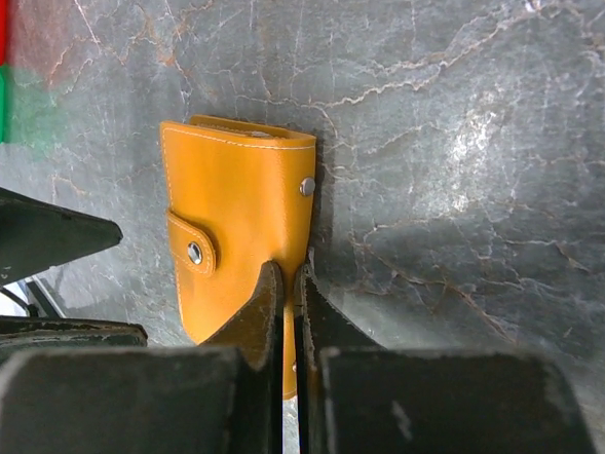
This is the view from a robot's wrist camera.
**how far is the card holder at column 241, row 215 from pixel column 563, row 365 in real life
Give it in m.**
0.106 metres

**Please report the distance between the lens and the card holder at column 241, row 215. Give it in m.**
0.147 metres

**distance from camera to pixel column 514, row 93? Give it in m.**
0.094 metres

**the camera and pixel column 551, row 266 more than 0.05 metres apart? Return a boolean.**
true

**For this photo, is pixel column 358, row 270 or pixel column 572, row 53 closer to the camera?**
pixel column 572, row 53

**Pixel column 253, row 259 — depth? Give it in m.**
0.150 metres

